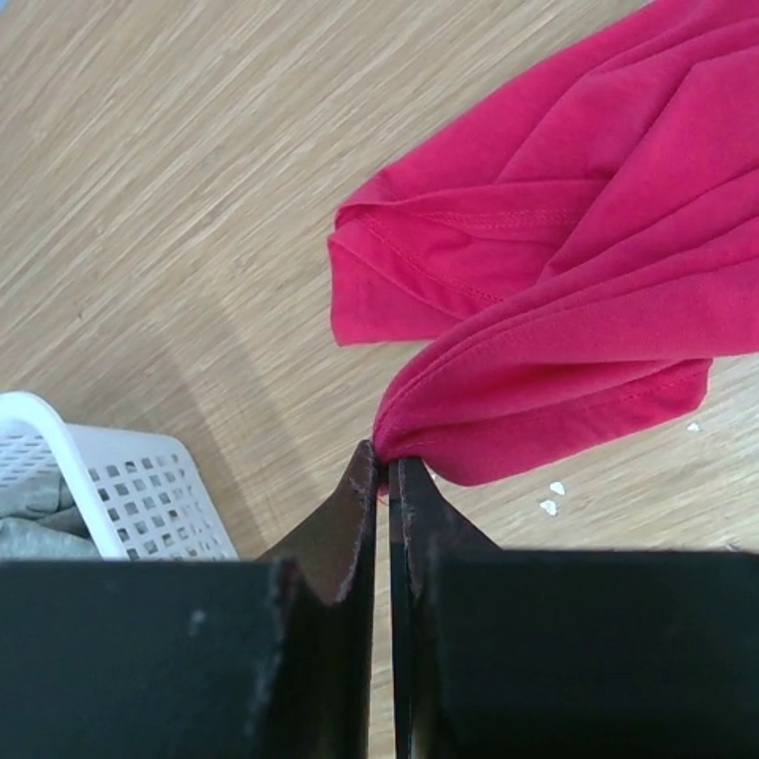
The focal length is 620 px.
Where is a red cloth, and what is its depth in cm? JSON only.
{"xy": [677, 196], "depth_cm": 22.6}
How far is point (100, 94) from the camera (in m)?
0.379
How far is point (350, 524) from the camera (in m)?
0.095
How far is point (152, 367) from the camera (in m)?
0.386
